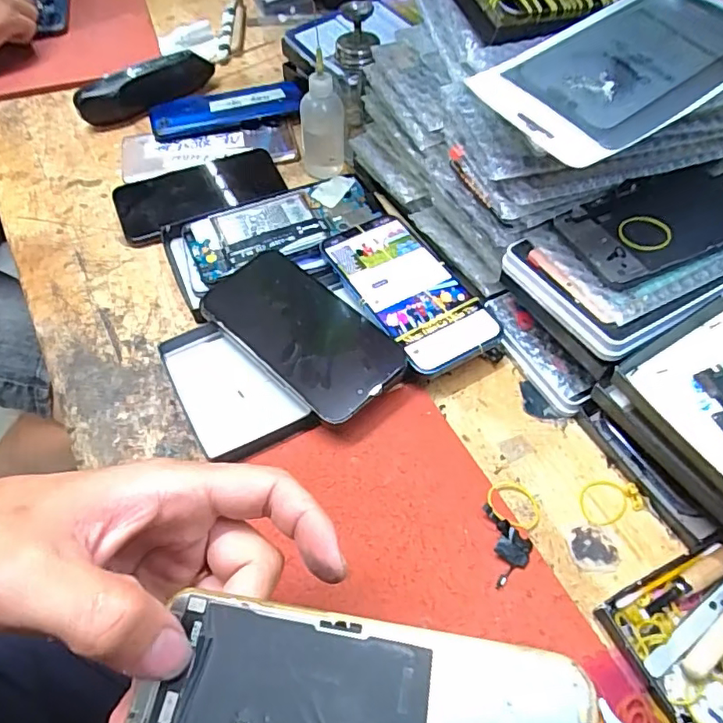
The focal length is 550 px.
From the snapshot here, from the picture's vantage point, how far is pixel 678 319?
306mm

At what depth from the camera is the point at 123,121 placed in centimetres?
53.2

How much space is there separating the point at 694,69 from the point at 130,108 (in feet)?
1.557

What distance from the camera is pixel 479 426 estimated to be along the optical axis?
1.166 feet

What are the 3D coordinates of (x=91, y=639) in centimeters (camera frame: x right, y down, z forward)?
(-8.0, 8.3, 16.3)

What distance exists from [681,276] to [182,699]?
1.048ft

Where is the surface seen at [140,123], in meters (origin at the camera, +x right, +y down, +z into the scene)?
(-0.218, -0.235, 0.539)

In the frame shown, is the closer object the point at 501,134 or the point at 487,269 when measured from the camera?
the point at 501,134

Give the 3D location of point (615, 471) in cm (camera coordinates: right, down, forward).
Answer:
(15.5, 6.8, 33.5)

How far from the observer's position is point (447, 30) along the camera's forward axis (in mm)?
364

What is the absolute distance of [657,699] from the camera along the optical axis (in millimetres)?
263

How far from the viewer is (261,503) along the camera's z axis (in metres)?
0.217

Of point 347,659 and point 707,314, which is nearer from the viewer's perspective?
point 347,659

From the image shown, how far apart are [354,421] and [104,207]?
12.07 inches

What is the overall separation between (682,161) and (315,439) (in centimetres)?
29.1

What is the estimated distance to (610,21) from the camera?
328 mm

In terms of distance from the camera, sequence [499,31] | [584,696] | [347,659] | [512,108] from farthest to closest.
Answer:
[499,31]
[512,108]
[347,659]
[584,696]

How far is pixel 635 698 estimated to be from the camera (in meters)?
0.263

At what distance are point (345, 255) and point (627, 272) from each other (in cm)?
19.2

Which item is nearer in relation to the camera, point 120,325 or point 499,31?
point 499,31

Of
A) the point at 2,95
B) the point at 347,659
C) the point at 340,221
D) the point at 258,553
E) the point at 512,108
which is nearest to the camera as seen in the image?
the point at 347,659

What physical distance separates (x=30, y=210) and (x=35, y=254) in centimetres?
5.7

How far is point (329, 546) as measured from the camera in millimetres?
207
